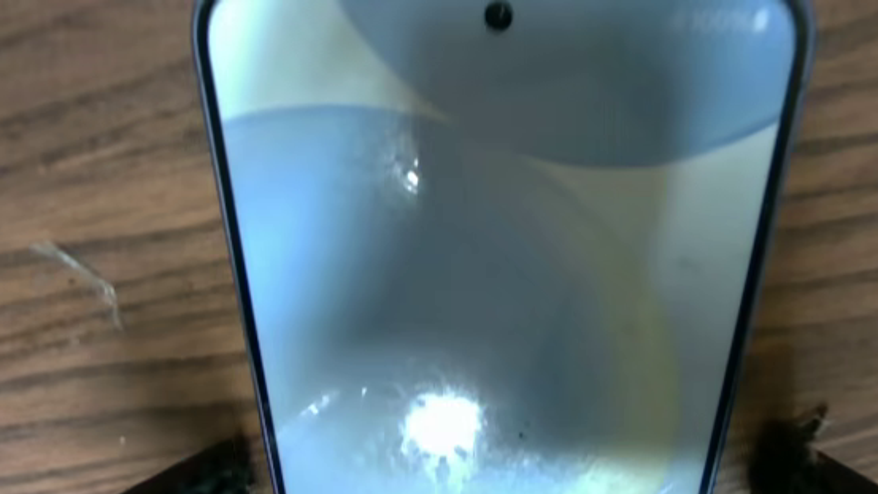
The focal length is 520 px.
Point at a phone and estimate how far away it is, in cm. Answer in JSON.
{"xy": [502, 159], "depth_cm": 6.9}
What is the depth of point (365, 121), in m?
0.067
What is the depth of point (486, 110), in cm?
6.6
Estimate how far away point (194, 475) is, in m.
0.078
